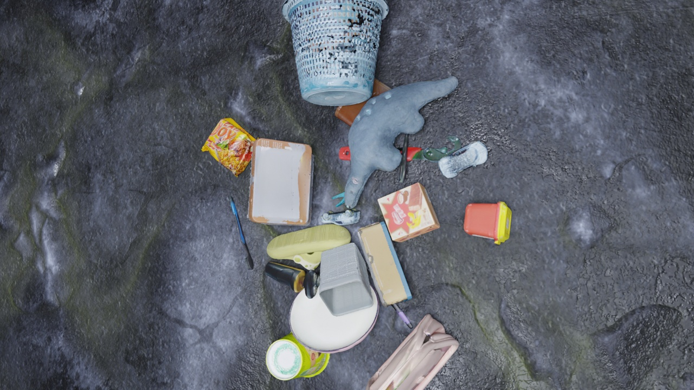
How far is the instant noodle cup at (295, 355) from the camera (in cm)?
104.9
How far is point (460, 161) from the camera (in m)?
1.02
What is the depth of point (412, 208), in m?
1.00
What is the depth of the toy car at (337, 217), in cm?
110.3
